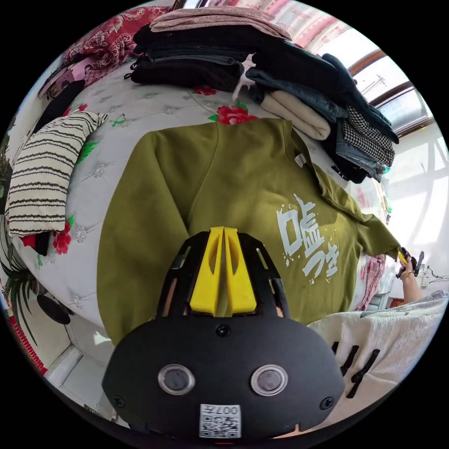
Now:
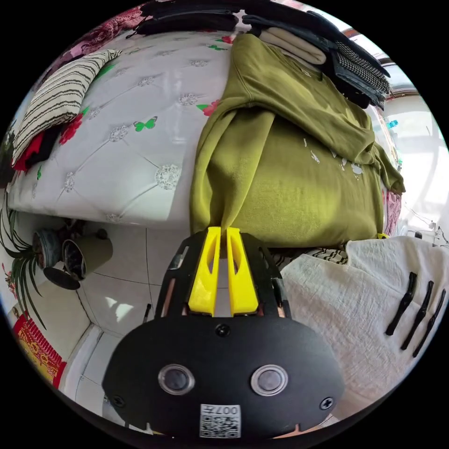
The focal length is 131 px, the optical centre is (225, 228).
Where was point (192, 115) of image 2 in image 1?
hidden
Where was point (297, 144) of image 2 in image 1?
hidden
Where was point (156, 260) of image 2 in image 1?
hidden
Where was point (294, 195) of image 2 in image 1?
hidden
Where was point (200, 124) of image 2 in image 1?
hidden
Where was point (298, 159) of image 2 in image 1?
hidden
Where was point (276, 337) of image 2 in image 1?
on the gripper
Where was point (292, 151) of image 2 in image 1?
hidden
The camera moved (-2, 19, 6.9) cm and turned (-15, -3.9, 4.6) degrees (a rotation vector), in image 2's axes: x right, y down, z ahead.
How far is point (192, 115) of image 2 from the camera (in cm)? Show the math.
Match in image 1: hidden, so can't triangulate
Depth by eye ≈ 13.8 cm
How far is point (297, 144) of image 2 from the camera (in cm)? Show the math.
Match in image 1: hidden, so can't triangulate
Depth by eye ≈ 16.6 cm
